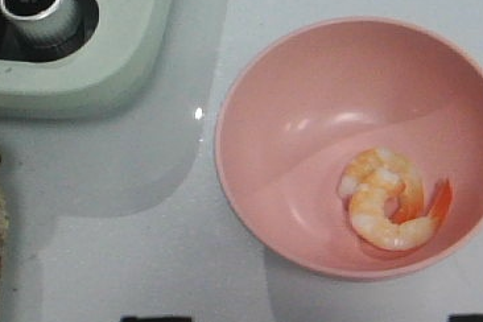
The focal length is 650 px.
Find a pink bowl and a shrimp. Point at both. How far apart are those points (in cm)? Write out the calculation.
Pink bowl: at (338, 89), depth ≈ 35.0 cm
Shrimp: at (382, 185), depth ≈ 32.7 cm
Gap in the image plane ≈ 5.6 cm
Depth gap = 35.0 − 32.7 = 2.3 cm
Straight-line distance = √(gap in the image plane² + depth gap²) = √(5.6² + 2.3²) = 6.1 cm
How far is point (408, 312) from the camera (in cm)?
32.4
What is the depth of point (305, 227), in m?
0.335
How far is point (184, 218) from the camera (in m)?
0.351
